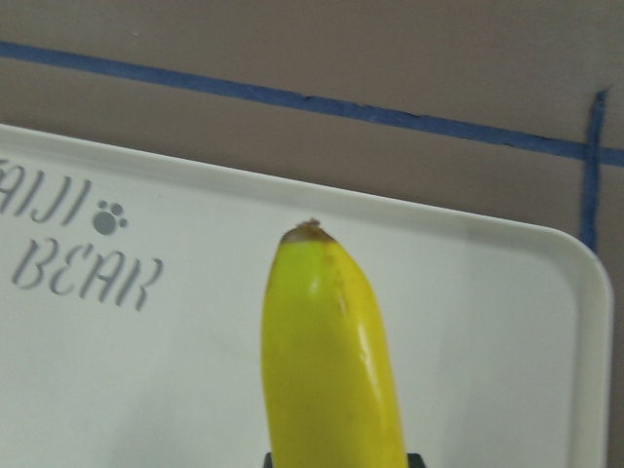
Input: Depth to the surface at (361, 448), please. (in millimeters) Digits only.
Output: 127
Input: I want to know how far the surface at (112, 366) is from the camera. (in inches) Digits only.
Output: 9.5
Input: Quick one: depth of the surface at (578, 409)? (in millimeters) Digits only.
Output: 227
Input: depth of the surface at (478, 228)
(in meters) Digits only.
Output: 0.244
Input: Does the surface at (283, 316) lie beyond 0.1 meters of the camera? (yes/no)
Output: Yes.
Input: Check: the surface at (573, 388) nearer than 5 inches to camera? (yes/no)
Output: No.
